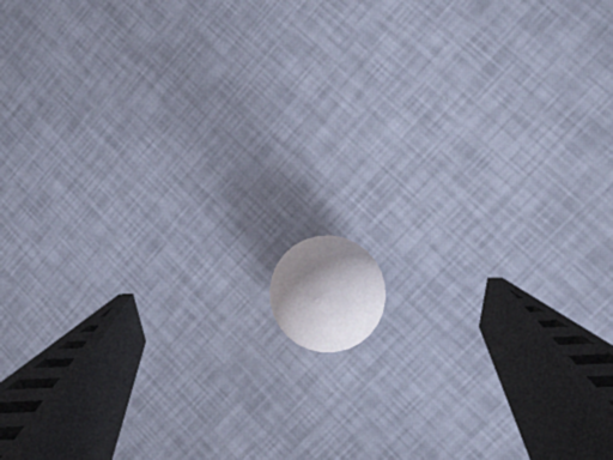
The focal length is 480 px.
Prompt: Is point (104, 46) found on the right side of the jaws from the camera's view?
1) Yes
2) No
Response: 2

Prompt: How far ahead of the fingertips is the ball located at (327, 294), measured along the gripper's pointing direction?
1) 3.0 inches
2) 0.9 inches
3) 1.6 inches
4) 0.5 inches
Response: 2

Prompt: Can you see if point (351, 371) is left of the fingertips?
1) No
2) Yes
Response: 1

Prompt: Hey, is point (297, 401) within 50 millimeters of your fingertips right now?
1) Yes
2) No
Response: 2

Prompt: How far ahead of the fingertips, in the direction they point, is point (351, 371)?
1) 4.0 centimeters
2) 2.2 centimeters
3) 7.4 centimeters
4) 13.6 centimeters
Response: 1

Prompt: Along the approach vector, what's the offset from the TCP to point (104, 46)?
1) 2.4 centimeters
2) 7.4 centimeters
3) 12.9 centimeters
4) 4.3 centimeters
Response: 3

